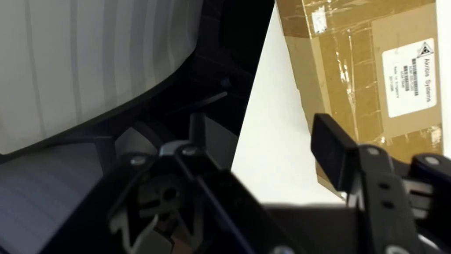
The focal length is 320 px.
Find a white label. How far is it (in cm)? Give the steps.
Location: (408, 61)
Edge pixels: (384, 80), (435, 75)
Size in pixels = sqrt((435 - 384)**2 + (80 - 75)**2) = 51 px
True size ~ 5.2 cm
Distance = focal length * true size / size in pixels = 320 * 5.2 / 51 = 32.6 cm
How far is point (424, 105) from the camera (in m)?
0.346
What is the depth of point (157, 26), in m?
0.591
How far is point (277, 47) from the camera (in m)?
0.455
